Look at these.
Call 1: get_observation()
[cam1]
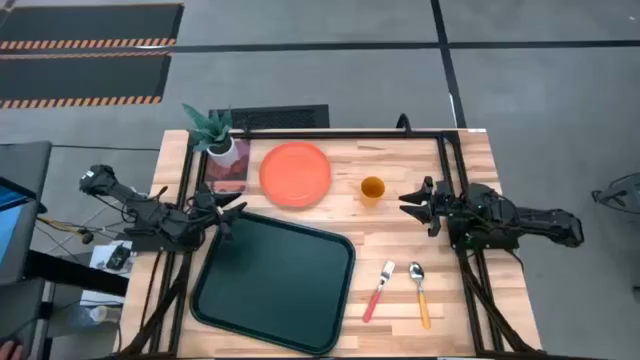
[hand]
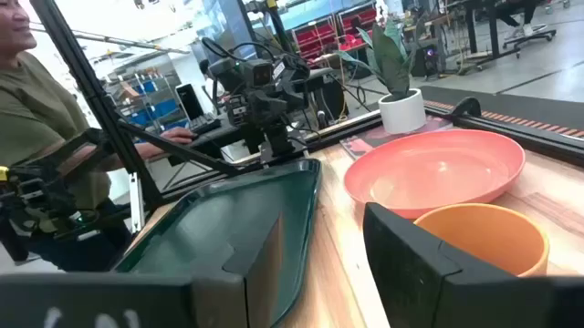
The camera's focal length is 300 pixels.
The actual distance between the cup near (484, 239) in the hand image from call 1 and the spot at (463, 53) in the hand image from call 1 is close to 16.0 ft.
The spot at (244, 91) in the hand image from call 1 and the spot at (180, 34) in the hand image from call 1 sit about 13.7 ft from each other.
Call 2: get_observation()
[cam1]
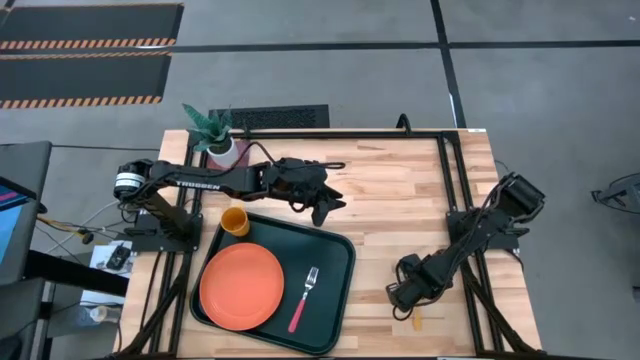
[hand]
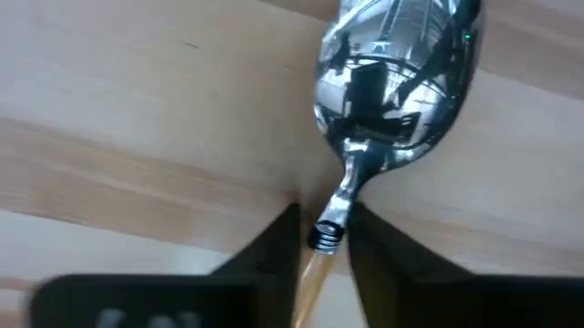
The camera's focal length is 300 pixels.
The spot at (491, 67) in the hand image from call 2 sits 0.3 ft from the camera.
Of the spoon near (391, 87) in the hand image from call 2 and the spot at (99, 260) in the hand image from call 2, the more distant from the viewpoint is the spot at (99, 260) in the hand image from call 2.
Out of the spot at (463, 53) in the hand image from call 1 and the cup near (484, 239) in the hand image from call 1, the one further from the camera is the spot at (463, 53) in the hand image from call 1.
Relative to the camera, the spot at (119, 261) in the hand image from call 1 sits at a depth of 1.7 ft.
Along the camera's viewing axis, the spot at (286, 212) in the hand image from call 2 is 0.3 ft out.
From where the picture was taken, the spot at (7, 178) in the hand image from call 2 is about 0.3 ft away.
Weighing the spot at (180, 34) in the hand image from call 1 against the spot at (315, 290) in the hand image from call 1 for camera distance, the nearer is the spot at (315, 290) in the hand image from call 1.
